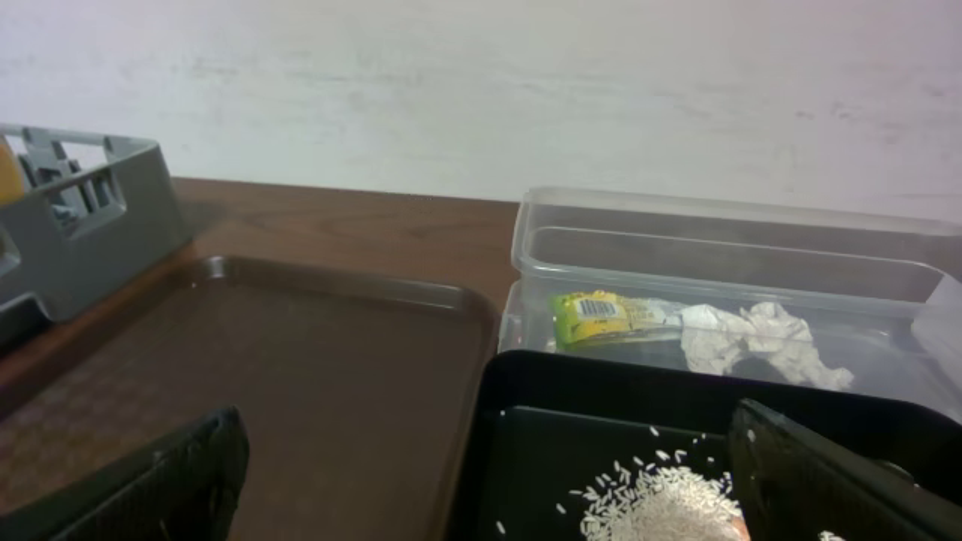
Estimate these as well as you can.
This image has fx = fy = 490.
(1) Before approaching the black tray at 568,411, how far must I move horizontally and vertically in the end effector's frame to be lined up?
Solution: 5.9 centimeters right, 14.6 centimeters down
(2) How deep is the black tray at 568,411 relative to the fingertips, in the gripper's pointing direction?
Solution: About 17.9 centimeters
